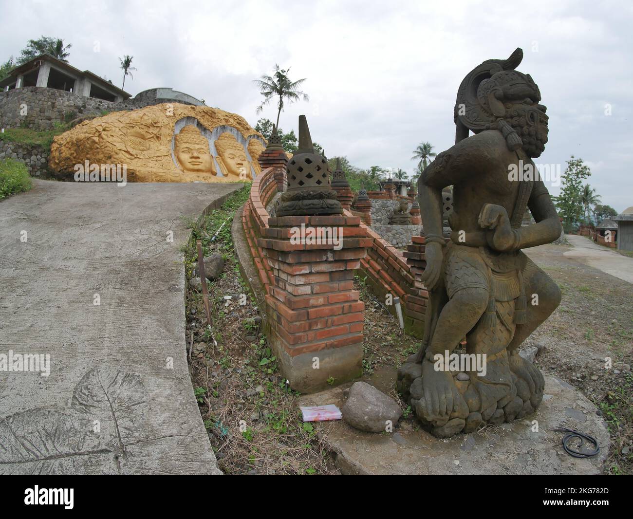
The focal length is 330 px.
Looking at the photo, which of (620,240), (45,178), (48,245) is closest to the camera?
(48,245)

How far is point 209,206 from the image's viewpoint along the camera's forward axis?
19.7 ft

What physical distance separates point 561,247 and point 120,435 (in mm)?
21169

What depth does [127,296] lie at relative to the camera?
10.3 ft

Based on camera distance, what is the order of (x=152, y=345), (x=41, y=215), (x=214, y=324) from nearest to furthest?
(x=152, y=345), (x=214, y=324), (x=41, y=215)

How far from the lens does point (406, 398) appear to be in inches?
94.3

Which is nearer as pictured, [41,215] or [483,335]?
[483,335]

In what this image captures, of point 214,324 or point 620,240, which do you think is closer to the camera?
point 214,324

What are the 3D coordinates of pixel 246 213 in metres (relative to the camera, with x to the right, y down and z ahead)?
(-1.05, -0.69, 4.91)

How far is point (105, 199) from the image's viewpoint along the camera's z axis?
6.07 meters

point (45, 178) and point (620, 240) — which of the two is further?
point (620, 240)

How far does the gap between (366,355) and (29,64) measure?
1075 inches

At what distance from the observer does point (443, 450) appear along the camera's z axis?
1978mm

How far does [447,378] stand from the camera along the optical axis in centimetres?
217

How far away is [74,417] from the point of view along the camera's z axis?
1970 mm

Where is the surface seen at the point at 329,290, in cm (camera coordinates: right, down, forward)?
(10, 25, 261)

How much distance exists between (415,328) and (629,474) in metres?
1.95

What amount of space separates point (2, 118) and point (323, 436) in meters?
23.1

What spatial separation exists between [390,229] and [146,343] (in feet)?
42.0

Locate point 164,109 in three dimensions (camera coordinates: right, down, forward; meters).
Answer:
(-5.77, -5.67, 12.45)

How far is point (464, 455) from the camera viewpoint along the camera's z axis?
1935mm

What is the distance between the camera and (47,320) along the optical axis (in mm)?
2779

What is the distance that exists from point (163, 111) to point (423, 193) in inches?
509
